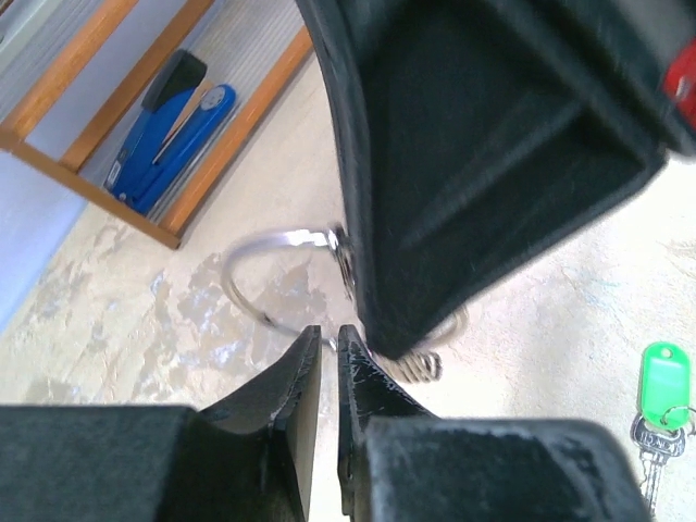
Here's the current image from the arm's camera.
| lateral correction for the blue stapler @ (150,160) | left |
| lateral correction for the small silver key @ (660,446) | right |
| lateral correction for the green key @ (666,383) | right |
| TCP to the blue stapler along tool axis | 24.9 centimetres |
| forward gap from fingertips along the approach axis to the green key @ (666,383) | 2.8 centimetres |
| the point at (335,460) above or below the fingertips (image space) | below |
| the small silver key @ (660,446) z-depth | 23.1 centimetres |
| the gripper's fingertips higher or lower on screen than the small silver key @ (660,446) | higher |
